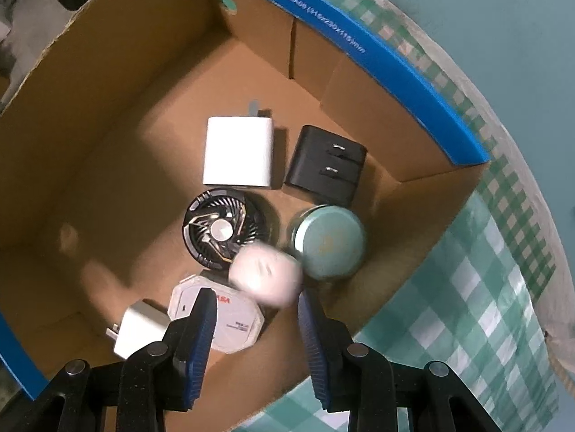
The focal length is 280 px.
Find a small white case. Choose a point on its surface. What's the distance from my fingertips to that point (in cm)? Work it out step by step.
Where the fingertips would meet: at (259, 304), depth ≈ 12.9 cm
Small white case: at (239, 143), depth ≈ 18.7 cm
Ahead = object depth - fingertip depth = 18.7 - 12.9 = 5.8 cm
Right of the fingertips ≈ -1.3 cm
Down from the fingertips ≈ -9.4 cm
Distance = √(ahead² + right² + down²) = √(5.8² + (-1.3)² + (-9.4)²) = 11.1 cm
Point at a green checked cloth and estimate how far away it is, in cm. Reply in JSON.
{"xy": [465, 310], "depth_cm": 20.6}
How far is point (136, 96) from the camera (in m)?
0.21
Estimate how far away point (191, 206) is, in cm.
19.1
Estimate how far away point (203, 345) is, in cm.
8.7
